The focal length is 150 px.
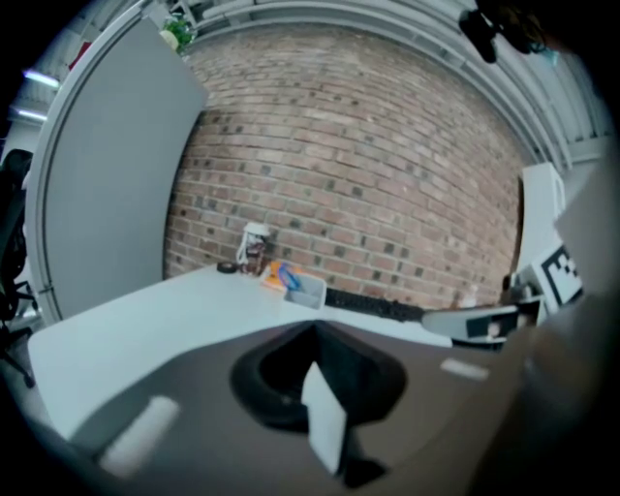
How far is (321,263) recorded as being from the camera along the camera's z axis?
21.36 inches

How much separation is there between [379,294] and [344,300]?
0.636 feet

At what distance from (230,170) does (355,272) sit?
0.647 meters

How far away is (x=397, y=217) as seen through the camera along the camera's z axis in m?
0.514

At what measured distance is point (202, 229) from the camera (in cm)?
54.2

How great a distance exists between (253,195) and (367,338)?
1.889ft

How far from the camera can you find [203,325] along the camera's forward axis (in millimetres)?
219

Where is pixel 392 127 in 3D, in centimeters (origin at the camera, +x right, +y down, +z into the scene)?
(35.1, -51.8, 46.7)

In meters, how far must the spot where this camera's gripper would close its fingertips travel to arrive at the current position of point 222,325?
0.239

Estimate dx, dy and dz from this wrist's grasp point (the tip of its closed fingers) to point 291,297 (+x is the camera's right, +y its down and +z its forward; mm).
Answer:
(-54, 65, 226)

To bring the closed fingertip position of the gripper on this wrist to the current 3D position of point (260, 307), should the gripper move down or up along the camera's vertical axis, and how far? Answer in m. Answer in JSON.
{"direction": "down", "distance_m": 0.094}

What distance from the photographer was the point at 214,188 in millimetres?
521

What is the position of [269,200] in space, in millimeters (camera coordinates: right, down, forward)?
(-153, -182, 521)

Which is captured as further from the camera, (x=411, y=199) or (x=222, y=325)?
(x=411, y=199)

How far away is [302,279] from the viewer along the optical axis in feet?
1.297

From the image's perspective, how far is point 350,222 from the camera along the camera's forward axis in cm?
52.2

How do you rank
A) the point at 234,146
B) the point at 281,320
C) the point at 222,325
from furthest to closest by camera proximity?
the point at 234,146, the point at 281,320, the point at 222,325

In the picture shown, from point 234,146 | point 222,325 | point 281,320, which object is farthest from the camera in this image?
point 234,146

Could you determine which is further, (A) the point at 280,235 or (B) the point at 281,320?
(A) the point at 280,235

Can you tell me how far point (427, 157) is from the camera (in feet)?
1.562

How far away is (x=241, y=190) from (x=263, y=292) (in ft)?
1.299

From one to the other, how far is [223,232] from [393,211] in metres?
0.682

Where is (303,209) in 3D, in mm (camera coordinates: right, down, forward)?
(-25, -142, 522)

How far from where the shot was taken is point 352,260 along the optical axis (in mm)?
538

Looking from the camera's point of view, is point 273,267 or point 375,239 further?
point 375,239

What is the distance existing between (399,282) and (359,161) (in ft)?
1.674

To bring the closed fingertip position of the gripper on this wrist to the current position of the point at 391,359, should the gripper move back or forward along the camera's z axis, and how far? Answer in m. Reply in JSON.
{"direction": "back", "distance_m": 0.066}
